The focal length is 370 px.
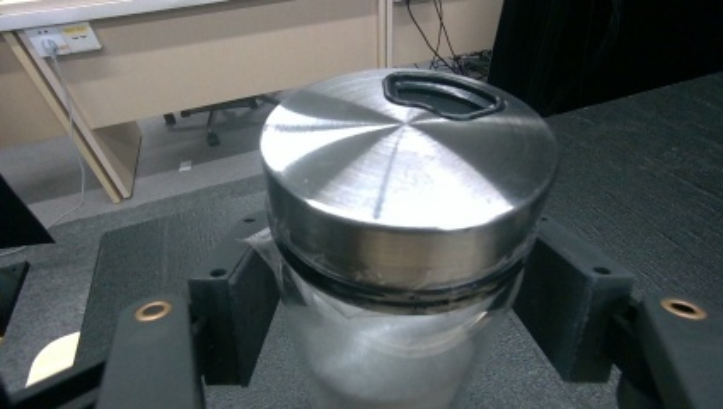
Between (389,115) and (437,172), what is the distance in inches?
0.74

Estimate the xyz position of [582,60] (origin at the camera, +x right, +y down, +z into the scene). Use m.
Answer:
(0.814, -0.533, 1.353)

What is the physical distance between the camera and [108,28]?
1.175 m

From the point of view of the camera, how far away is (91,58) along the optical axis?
1.212m

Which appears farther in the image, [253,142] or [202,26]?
[253,142]

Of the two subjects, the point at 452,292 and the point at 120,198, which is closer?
the point at 452,292

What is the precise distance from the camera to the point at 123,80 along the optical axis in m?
1.289

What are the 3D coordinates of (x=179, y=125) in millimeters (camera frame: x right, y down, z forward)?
(-957, -422, 1947)

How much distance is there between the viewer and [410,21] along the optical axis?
1518 mm

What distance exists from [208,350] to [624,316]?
0.080m

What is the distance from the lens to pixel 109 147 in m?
1.468

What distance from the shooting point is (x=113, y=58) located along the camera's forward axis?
48.64 inches

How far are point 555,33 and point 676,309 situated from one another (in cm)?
151.9

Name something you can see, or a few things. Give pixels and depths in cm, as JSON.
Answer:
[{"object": "brushed metal lid", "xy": [408, 174], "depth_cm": 6.0}]

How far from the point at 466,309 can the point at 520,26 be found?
5.063 feet

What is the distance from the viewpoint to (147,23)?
1206mm

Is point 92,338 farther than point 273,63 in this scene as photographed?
No

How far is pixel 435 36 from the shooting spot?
5.286ft
